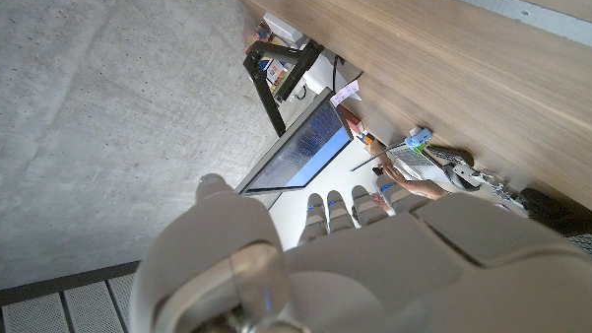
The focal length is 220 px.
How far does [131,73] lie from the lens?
83.8 cm

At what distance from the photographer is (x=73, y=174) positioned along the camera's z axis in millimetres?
892

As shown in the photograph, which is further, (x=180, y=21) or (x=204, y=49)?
(x=204, y=49)

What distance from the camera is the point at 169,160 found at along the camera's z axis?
1.178 m

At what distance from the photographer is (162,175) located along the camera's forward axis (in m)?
1.203

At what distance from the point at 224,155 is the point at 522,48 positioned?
142.3 centimetres

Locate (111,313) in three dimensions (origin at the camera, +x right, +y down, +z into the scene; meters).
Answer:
(-0.964, 0.709, 1.097)

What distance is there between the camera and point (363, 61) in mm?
485

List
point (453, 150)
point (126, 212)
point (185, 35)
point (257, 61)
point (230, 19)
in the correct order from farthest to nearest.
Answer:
point (126, 212), point (230, 19), point (185, 35), point (257, 61), point (453, 150)

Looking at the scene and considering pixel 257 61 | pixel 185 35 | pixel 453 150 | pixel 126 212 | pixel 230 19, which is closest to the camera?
pixel 453 150

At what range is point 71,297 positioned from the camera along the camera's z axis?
1041 mm

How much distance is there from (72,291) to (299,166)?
130.5cm

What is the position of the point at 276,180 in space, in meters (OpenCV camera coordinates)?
(-0.069, 0.047, 0.752)

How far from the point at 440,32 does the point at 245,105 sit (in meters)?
1.189

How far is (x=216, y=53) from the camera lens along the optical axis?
1030mm

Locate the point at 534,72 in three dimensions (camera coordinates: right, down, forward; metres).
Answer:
(0.245, -0.089, 0.233)

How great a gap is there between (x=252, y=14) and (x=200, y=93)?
1.354ft

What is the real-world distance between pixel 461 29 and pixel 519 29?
5.4 centimetres

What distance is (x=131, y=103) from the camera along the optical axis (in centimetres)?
89.8

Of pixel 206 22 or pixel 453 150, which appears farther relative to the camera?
pixel 206 22

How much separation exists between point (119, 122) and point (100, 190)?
34.3 cm

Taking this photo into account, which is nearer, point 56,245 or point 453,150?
point 453,150

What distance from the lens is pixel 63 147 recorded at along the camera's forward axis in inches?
32.15
